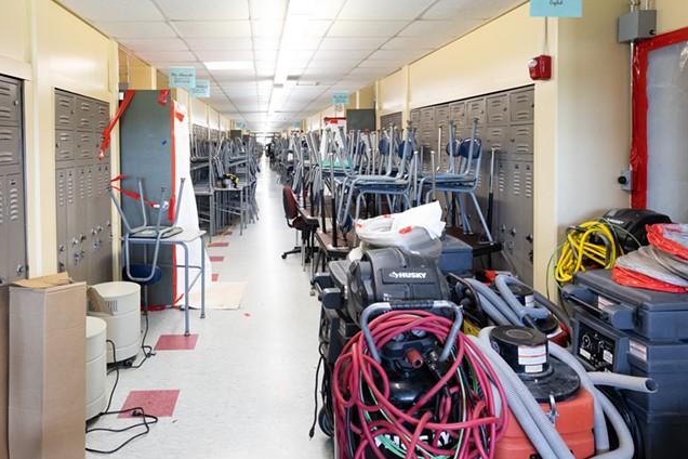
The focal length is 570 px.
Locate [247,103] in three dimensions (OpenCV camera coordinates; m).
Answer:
(-2.46, -3.20, 14.40)

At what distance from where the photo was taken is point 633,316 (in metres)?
2.06

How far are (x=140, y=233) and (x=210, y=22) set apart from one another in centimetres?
209

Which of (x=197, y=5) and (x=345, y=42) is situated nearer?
(x=197, y=5)

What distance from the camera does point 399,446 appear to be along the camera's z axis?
62.2 inches

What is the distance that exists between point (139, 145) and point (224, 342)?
190 centimetres

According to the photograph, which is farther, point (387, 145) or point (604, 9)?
point (387, 145)

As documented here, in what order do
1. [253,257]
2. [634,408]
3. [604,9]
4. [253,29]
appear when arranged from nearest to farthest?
[634,408], [604,9], [253,29], [253,257]

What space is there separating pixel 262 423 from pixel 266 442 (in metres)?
0.18

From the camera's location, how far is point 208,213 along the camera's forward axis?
933 centimetres

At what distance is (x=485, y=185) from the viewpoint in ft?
17.4

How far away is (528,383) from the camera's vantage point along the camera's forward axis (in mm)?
1768

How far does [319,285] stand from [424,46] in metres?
4.57

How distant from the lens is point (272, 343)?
156 inches

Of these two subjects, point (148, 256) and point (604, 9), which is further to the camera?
point (148, 256)

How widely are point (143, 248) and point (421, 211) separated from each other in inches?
111

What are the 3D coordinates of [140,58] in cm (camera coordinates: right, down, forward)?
(-244, -204, 678)

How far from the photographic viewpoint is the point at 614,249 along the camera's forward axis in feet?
10.9

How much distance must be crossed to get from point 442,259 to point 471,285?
89cm

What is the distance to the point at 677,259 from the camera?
2.16 metres

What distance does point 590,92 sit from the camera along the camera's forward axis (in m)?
3.96

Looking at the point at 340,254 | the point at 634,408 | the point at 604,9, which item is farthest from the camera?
the point at 340,254

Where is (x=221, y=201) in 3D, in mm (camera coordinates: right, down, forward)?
(-2189, -492, 10106)
